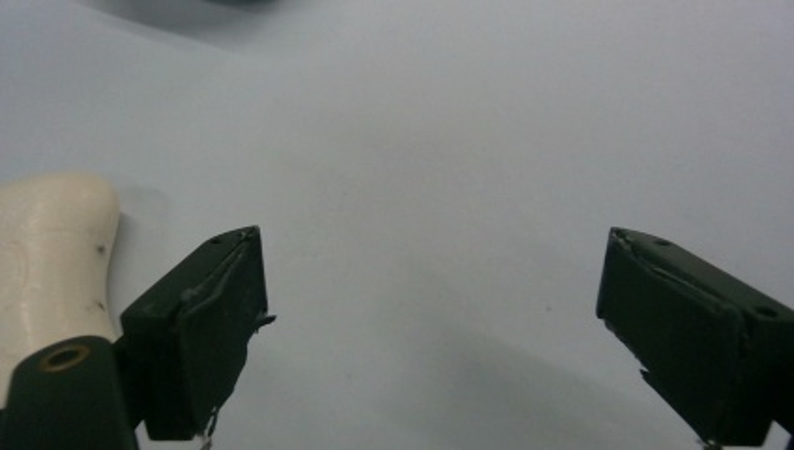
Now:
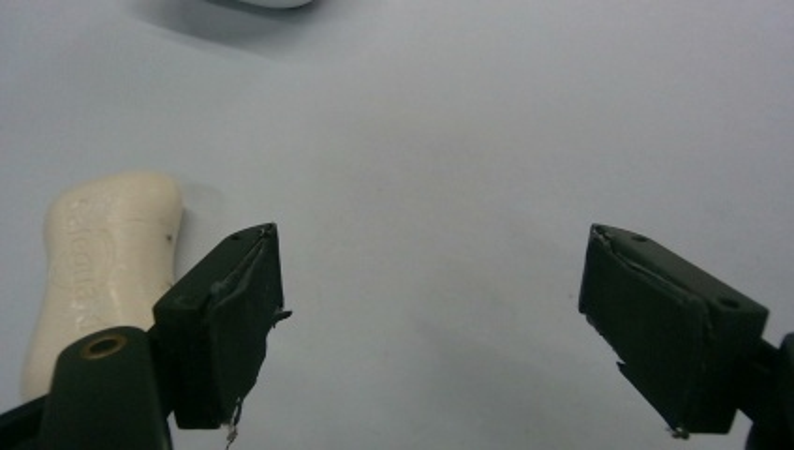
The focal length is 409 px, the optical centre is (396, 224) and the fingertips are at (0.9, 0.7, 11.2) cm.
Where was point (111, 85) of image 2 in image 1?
[43, 75]
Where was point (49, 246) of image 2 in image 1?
out of view
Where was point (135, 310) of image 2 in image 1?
[51, 336]
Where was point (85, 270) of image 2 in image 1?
out of view
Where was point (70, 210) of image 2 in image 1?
out of view
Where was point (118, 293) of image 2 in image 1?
[30, 316]
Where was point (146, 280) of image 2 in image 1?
[68, 300]
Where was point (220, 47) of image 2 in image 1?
[169, 36]
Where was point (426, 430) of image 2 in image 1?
out of view
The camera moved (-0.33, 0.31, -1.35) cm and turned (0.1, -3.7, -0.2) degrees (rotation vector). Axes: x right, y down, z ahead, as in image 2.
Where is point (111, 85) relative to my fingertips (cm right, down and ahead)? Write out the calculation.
Same point in image 1: (43, 75)
Lens distortion: small
With the camera's turn undone = (43, 75) rotated by (-0.1, 3.7, 0.2) degrees = (87, 82)
Parallax in x = 87 - 111 = -24 px
Pixels from centre = 87 - 396 = -309 px
Depth = (focal length * move right - pixels from centre * move ahead) / parallax = (409 * (-0.33) - (-309) * (-1.35)) / (-24) = (-134.97 - 417.15) / (-24) = -552.12 / (-24) = 23.0 cm
Right of the camera ~ -16.2 cm
Down from the camera ~ -7.9 cm
Offset = (right, down, depth) - fingertips = (-16.2, -7.9, 23.0) - (0.9, 0.7, 11.2) = (-17.1, -8.6, 11.8) cm
Between the fingers? no
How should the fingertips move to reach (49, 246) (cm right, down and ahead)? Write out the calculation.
Same point in image 1: out of view, so can't triangulate
Depth ~ 14.3 cm
Right of the camera ~ -12.3 cm
Down from the camera ~ 0.8 cm
Offset = (right, down, depth) - fingertips = (-12.3, 0.8, 14.3) - (0.9, 0.7, 11.2) = (-13.2, 0.1, 3.1) cm
Between the fingers? no
